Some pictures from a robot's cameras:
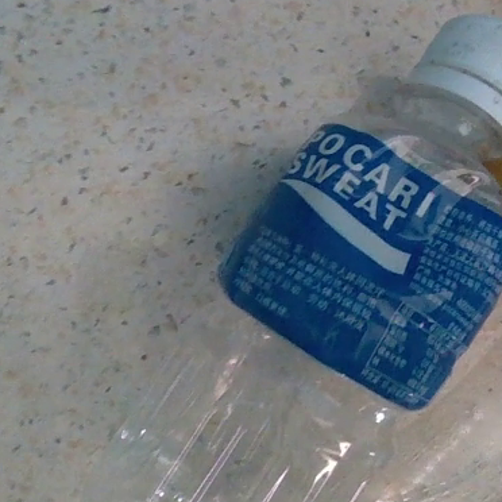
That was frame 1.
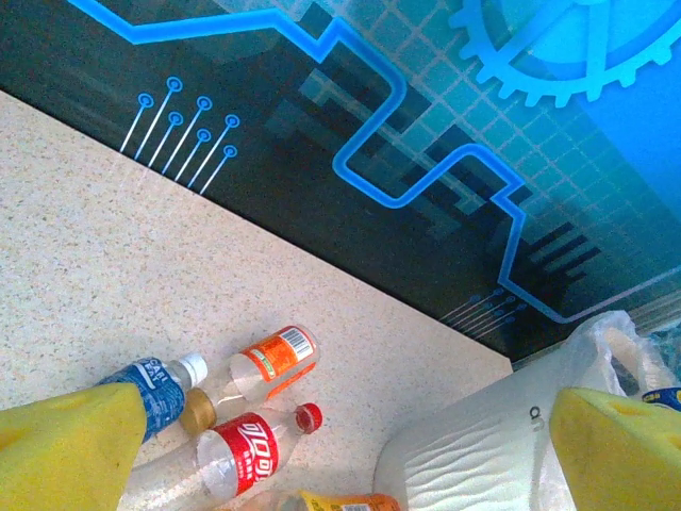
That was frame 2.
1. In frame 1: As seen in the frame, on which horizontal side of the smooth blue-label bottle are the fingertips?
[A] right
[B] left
[B]
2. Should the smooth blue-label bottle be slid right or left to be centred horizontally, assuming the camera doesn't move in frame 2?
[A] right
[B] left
[A]
